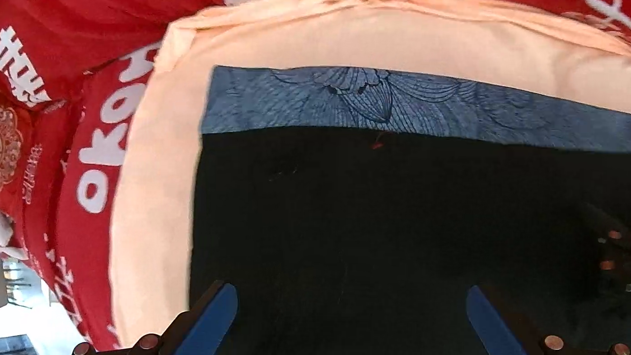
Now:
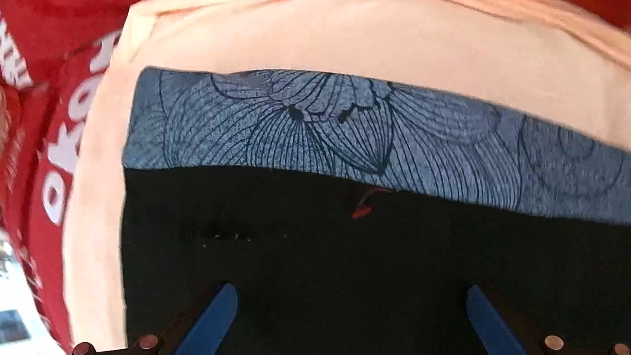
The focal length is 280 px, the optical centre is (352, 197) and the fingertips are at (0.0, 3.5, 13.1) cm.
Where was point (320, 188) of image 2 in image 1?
[350, 134]
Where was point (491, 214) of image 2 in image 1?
[461, 142]
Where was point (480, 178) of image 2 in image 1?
[450, 120]
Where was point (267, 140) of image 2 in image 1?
[314, 107]
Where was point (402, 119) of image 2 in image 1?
[396, 90]
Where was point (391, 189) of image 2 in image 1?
[394, 131]
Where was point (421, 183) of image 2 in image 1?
[412, 126]
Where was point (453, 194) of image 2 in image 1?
[434, 131]
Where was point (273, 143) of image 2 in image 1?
[318, 108]
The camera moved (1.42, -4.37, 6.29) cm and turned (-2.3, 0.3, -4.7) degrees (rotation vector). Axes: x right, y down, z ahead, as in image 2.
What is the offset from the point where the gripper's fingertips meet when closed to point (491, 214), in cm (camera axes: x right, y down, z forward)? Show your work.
In image 1: (461, 142)
Lens distortion: too large to triangulate
Depth by eye ≈ 14.2 cm
Right of the camera ≈ 7.8 cm
Down from the camera ≈ 0.9 cm
From the fingertips = (right, down, depth) − fingertips = (7.8, 0.9, 14.2) − (0.0, 3.5, 13.1) = (7.8, -2.6, 1.1) cm
Between the fingers? no
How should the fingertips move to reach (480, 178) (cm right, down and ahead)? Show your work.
In image 1: (450, 120)
Lens distortion: too large to triangulate
Depth by eye ≈ 14.6 cm
Right of the camera ≈ 7.3 cm
Down from the camera ≈ -1.1 cm
From the fingertips = (right, down, depth) − fingertips = (7.3, -1.1, 14.6) − (0.0, 3.5, 13.1) = (7.3, -4.6, 1.5) cm
Between the fingers? no
